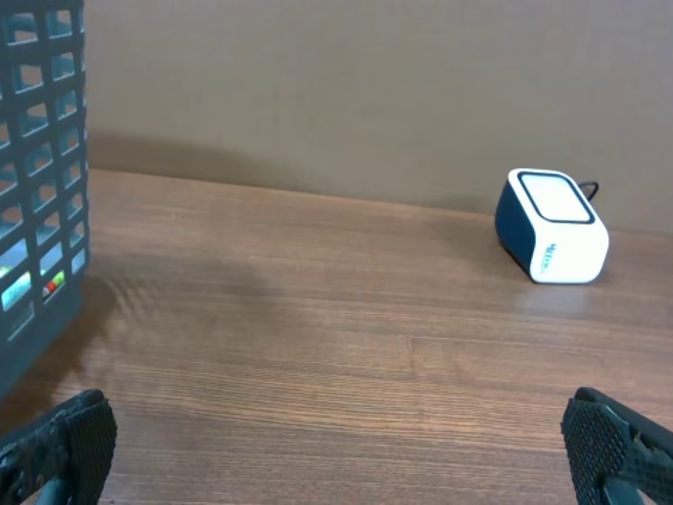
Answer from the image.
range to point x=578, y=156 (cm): 58.9
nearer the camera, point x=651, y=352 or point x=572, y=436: point x=572, y=436
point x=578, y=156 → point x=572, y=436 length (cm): 58.9
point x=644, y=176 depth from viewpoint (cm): 60.0
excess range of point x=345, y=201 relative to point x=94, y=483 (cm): 52.2
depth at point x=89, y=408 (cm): 8.7
